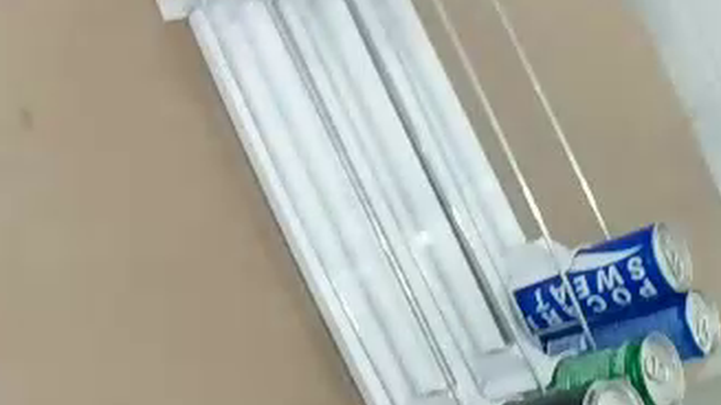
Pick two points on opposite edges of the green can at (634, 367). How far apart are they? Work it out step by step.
Physical size ~ 7.1 cm
Edge pixels: (579, 353), (685, 381)
Size in the image = sqrt((685 - 579)**2 + (381 - 353)**2) = 110 px
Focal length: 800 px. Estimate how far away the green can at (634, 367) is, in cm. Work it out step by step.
Depth = focal length * physical size / size in the image = 800 * 7.1 / 110 = 51.6 cm
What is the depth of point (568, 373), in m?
0.508
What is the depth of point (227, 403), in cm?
41.6
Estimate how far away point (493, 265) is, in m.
0.606
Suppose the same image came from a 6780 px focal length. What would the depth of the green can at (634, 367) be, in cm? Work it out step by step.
Depth = focal length * physical size / size in the image = 6780 * 7.1 / 110 = 437.6 cm
